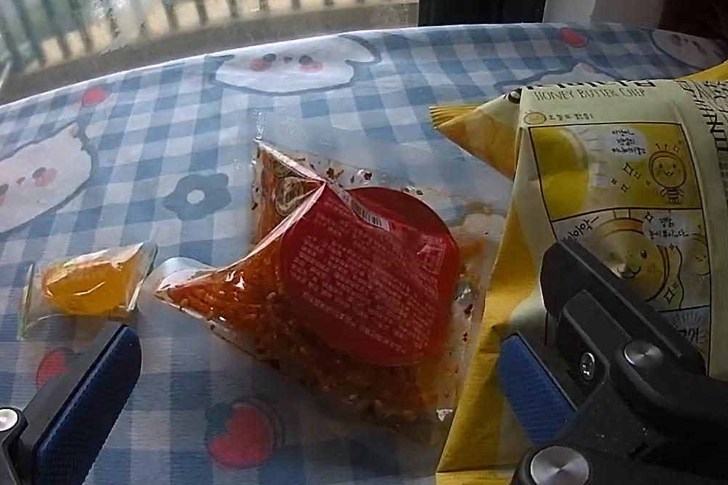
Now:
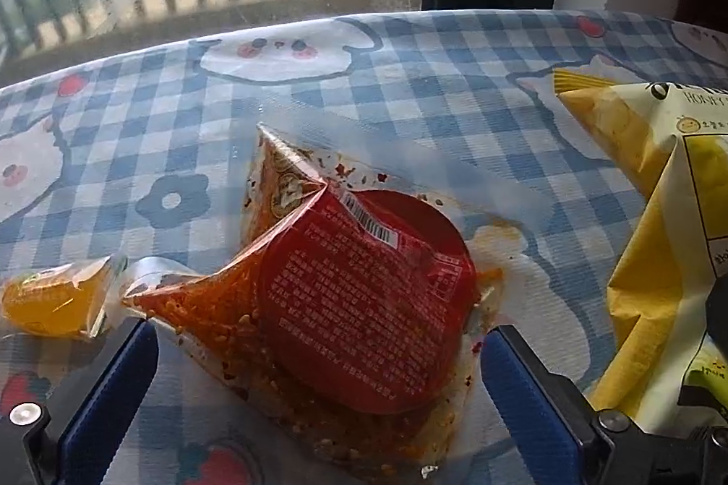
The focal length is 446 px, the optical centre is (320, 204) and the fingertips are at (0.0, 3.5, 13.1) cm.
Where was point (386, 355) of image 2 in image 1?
[393, 316]
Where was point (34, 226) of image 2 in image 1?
[66, 221]
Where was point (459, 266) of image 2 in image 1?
[443, 243]
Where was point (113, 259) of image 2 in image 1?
[146, 246]
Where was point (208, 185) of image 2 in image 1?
[229, 183]
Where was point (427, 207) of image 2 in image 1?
[411, 198]
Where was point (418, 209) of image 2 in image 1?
[403, 200]
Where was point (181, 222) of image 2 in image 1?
[206, 215]
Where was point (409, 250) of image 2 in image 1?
[399, 233]
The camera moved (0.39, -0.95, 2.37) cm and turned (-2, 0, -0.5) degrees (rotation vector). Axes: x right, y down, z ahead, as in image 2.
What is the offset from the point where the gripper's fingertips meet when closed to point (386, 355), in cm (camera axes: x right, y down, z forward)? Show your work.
Match in image 1: (393, 316)
Lens distortion: small
Without the rotation = (393, 316) rotated by (2, 0, 0.5) degrees = (392, 300)
Disparity in y = 300 - 355 = -55 px
Pixels from centre = 300 - 204 = 96 px
Depth = (focal length * move down - pixels from centre * move ahead) / disparity = (446 * (-0.95) - 96 * 2.37) / (-55) = (-423.7 - 227.52) / (-55) = -651.22 / (-55) = 11.8 cm
Right of the camera ~ 1.9 cm
Down from the camera ~ 4.2 cm
Offset = (right, down, depth) - fingertips = (1.9, 4.2, 11.8) - (0.0, 3.5, 13.1) = (1.9, 0.7, -1.3) cm
Would closing now pinch that exact spot? yes
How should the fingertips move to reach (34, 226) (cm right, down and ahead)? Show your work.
Match in image 1: (66, 221)
Lens distortion: too large to triangulate
Estimated depth ~ 17.2 cm
Right of the camera ~ -12.9 cm
Down from the camera ~ 1.0 cm
Offset = (right, down, depth) - fingertips = (-12.9, 1.0, 17.2) - (0.0, 3.5, 13.1) = (-12.9, -2.5, 4.1) cm
Would closing now pinch that exact spot? no
